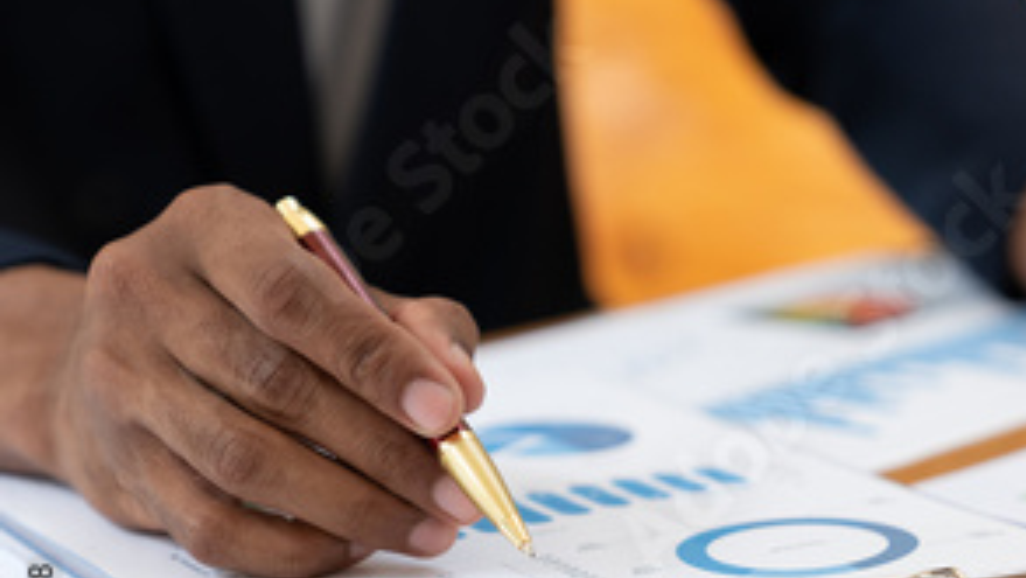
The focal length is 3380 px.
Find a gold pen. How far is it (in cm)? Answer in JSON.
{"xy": [460, 439], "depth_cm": 87.5}
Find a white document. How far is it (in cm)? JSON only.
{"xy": [852, 355], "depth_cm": 121.3}
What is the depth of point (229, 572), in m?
0.88
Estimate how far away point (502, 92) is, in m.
1.44
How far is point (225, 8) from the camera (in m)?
1.30
